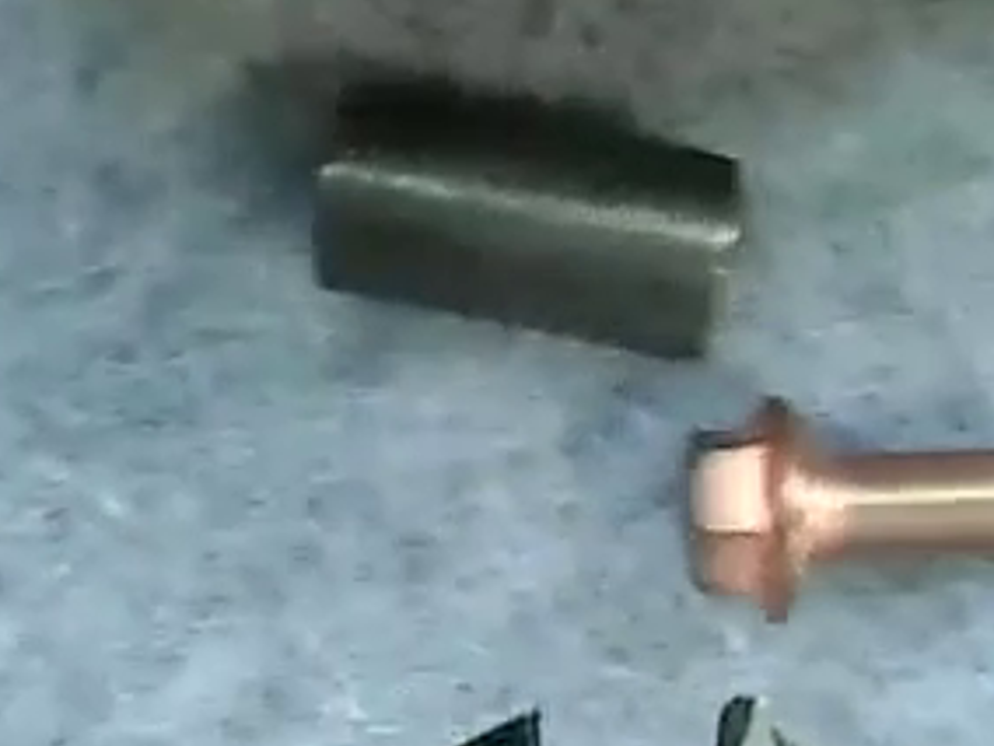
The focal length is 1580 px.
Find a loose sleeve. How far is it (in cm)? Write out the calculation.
Location: (526, 257)
Edge pixels: (315, 167), (737, 254)
Apparent size = sqrt((737 - 315)**2 + (254 - 167)**2) = 431 px
Actual size ~ 3.5 cm
Depth = focal length * actual size / apparent size = 1580 * 3.5 / 431 = 12.8 cm
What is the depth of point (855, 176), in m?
0.140
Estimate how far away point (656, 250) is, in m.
0.128
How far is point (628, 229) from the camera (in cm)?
12.8
